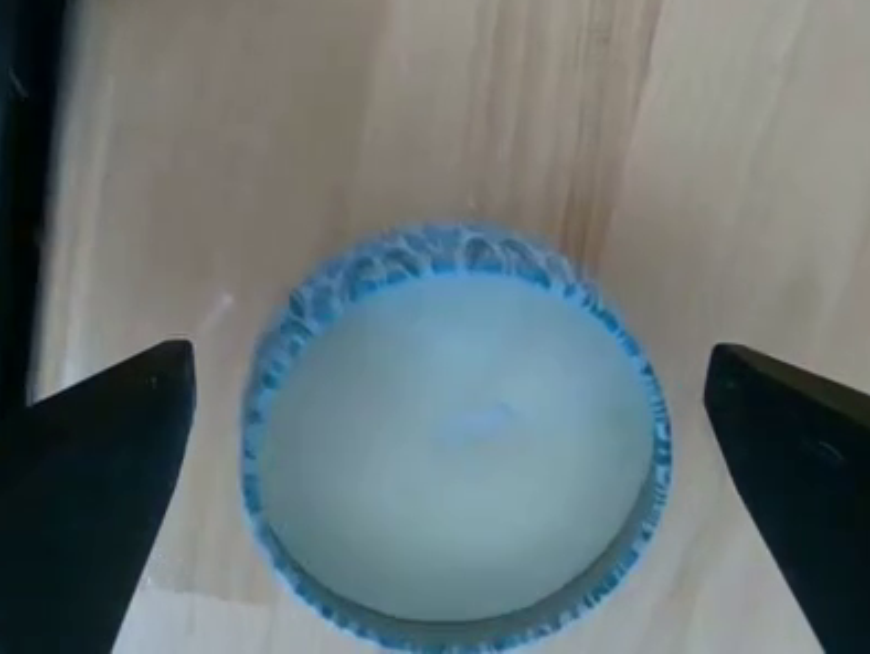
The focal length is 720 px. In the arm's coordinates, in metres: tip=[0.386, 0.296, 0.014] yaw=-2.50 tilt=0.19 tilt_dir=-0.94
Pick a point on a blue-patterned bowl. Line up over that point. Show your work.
Blue-patterned bowl: at (455, 420)
Going straight down, the gripper lands at: (462, 376)
Error right in the image ≈ -0.001 m
Error up in the image ≈ -0.003 m
Image right, in the arm's axes = (cos(yaw), sin(yaw)) = (cos(-2.50), sin(-2.50)) = (-0.801, -0.598)
Image up, in the arm's axes = (-sin(yaw), cos(yaw)) = (0.598, -0.801)
Move = error right × image right + error up × image up = -0.001 × (-0.801, -0.598) + (-0.003) × (0.598, -0.801) = (-0.001, 0.003) m
New position = tip + move = (0.386, 0.296) + (-0.001, 0.003) = (0.385, 0.299) m
Length of the move = √((-0.001)² + 0.003²) = 0.003 m
Already lined up (within 0.02 m)? 0.003 < 0.02, so yes
